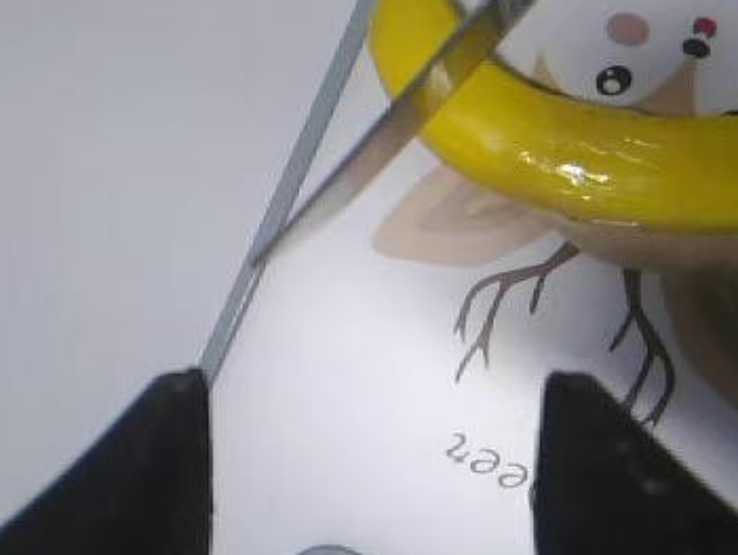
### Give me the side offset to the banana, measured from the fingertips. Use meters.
0.062 right

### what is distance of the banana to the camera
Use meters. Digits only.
0.298

